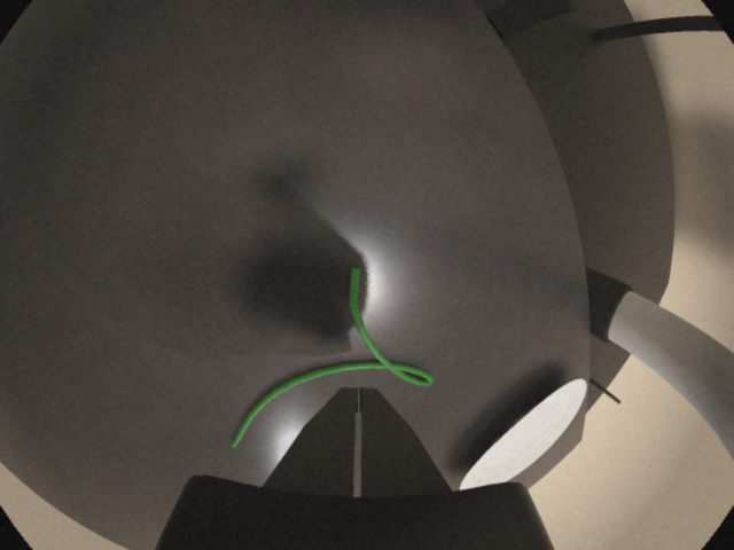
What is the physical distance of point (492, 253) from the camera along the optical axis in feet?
0.566

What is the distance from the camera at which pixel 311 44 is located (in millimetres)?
100

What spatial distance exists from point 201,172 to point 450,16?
0.577 ft

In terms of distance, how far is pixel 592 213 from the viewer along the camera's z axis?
138.4 centimetres

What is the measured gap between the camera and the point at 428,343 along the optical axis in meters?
0.182

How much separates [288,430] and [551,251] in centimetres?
25.7

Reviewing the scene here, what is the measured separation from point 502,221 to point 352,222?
105 millimetres

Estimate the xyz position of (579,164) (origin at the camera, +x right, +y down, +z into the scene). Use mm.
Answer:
(1333, -693, 1217)

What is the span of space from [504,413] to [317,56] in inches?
14.30

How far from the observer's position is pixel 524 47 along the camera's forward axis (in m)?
0.884

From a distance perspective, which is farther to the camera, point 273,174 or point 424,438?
point 424,438

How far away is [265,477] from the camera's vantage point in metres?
0.192

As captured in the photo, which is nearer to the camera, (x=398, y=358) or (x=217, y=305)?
(x=217, y=305)

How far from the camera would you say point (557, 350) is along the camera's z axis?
0.817 ft

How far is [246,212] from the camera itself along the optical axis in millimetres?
123

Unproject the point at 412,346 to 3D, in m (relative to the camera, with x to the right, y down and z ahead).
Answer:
(0.031, 0.049, 0.179)

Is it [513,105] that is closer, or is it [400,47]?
[400,47]
